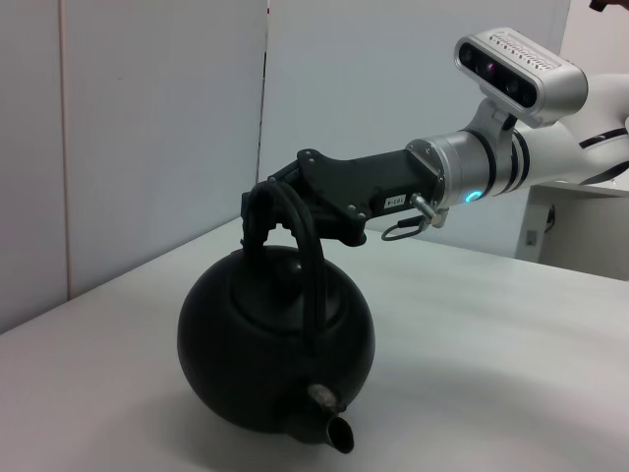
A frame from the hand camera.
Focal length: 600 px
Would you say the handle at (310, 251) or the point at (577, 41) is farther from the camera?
Farther: the point at (577, 41)
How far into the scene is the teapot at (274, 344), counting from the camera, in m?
Looks like 0.339m.
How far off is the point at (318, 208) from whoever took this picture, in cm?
Close to 40.1cm.
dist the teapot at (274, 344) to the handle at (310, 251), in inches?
approx 2.3in
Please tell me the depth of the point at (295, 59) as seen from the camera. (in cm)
Maybe 85.9cm.
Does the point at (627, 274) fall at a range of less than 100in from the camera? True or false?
true
